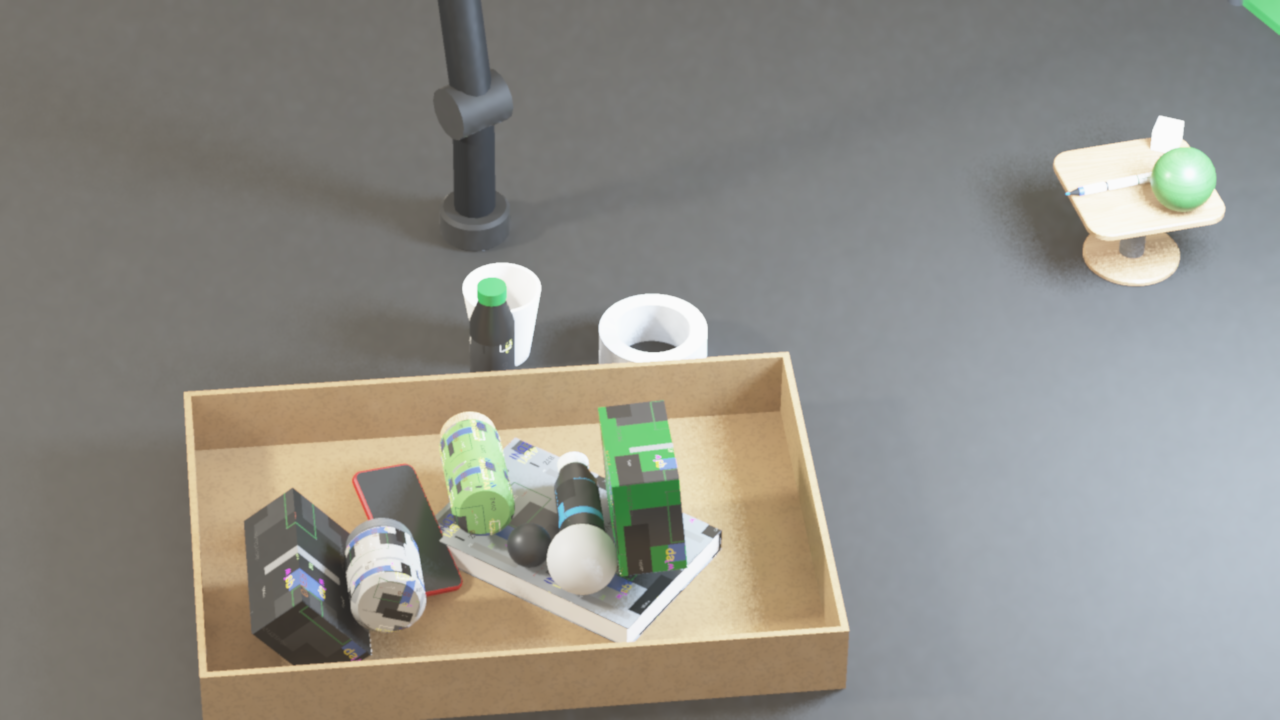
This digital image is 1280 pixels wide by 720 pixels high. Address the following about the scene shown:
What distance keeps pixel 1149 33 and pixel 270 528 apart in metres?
1.31

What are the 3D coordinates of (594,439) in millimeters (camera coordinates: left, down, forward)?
(45, 79, 4360)

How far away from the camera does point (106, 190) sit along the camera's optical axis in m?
4.66

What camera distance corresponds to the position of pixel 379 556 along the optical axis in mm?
4060

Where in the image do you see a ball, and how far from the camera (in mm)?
(582, 559), 4106 mm

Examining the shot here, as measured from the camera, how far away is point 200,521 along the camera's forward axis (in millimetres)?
4261

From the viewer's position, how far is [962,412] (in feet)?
14.44

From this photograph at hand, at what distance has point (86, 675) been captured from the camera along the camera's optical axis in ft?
13.46

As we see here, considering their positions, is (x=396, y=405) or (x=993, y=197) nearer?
(x=396, y=405)

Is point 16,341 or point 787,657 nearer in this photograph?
point 787,657

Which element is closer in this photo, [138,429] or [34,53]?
[138,429]

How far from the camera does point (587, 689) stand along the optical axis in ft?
13.33

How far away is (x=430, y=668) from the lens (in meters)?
4.02

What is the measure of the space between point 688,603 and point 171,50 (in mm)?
1047

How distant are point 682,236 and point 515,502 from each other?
481 millimetres

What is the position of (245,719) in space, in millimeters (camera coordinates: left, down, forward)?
(364, 332, 4037)

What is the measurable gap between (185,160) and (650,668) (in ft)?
3.13

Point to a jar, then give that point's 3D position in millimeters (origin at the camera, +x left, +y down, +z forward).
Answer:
(384, 576), at (236, 200, 4038)

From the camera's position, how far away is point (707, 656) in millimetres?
4053
